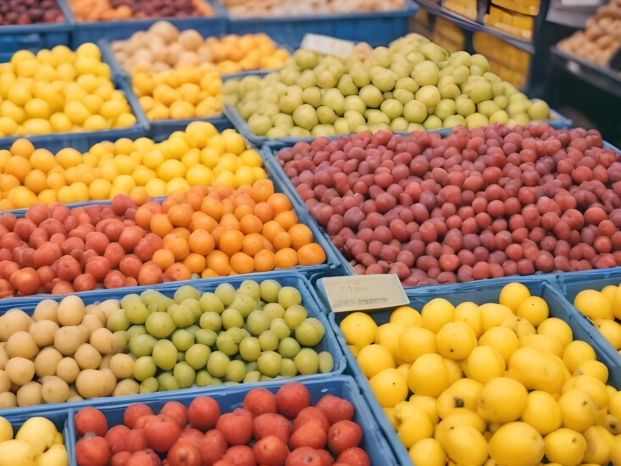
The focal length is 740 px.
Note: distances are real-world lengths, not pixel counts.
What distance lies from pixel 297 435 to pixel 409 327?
0.59m

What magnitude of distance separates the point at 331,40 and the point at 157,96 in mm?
946

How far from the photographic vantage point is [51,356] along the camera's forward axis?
202 cm

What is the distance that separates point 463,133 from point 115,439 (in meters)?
1.98

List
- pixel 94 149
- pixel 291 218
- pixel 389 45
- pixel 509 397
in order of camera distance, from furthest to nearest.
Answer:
pixel 389 45 > pixel 94 149 > pixel 291 218 > pixel 509 397

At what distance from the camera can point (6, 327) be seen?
208 centimetres

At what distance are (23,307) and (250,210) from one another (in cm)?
86

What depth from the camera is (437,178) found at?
284cm

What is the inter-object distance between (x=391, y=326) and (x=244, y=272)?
56 centimetres

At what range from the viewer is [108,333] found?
2.09 m

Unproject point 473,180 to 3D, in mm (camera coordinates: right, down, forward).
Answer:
(596, -188, 2750)

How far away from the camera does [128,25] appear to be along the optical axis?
4.46 metres

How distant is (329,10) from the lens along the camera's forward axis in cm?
471

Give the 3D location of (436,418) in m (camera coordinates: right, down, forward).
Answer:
(0.34, 0.50, 1.99)

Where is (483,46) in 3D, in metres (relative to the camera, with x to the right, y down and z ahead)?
(0.94, -1.01, 4.14)

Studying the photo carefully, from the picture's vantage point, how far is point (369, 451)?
1.88 m

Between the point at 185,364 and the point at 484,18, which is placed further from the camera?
the point at 484,18

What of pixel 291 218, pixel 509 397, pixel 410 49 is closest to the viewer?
pixel 509 397

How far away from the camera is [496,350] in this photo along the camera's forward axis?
2.05 meters

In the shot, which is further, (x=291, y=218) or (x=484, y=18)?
(x=484, y=18)

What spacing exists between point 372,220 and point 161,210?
2.51 ft

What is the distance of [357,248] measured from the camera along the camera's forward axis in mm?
2610

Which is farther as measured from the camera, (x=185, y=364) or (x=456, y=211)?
(x=456, y=211)
